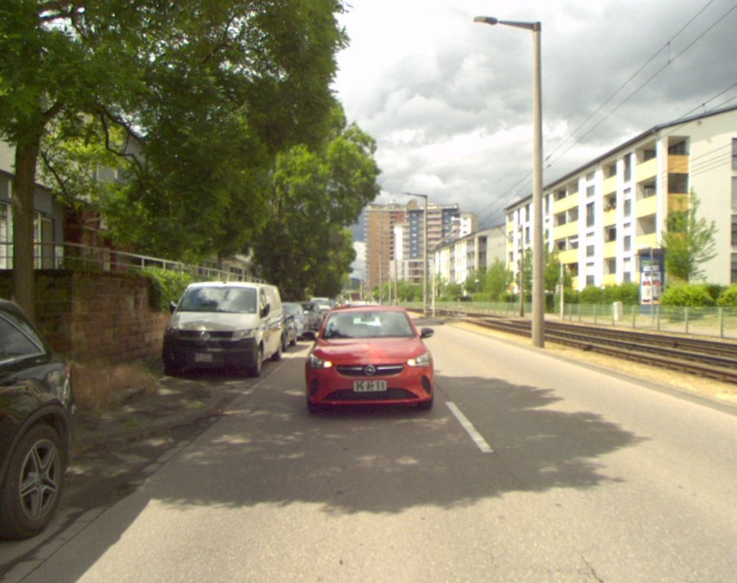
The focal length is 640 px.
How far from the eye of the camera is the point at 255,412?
9.47 meters

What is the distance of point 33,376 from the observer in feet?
15.0

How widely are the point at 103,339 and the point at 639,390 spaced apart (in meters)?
9.43

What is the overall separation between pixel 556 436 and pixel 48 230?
58.1 ft

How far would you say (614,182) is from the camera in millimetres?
53976

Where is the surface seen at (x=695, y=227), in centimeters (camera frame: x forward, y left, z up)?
(3957, -2025, 391)

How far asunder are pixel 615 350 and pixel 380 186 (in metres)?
18.0

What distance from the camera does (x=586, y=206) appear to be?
60.0 m

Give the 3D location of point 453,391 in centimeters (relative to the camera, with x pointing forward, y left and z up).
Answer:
(1108, -148, -175)

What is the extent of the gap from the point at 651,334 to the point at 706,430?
19.3 meters

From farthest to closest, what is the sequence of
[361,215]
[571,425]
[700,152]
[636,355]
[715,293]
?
1. [700,152]
2. [715,293]
3. [361,215]
4. [636,355]
5. [571,425]

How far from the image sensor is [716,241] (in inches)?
1786

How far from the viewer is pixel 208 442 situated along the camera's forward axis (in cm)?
751

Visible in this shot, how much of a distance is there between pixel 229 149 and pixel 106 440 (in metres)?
3.59

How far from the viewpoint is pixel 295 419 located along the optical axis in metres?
8.81

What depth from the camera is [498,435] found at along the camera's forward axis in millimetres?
7497

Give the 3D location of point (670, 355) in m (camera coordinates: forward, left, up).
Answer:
(17.50, -8.32, -1.78)

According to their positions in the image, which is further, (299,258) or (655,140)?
(655,140)

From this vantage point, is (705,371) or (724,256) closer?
(705,371)

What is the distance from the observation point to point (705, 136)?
45.4 meters

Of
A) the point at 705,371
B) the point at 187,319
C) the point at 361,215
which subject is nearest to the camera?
the point at 187,319

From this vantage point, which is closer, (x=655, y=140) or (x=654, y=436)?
(x=654, y=436)

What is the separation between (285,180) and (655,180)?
3074cm
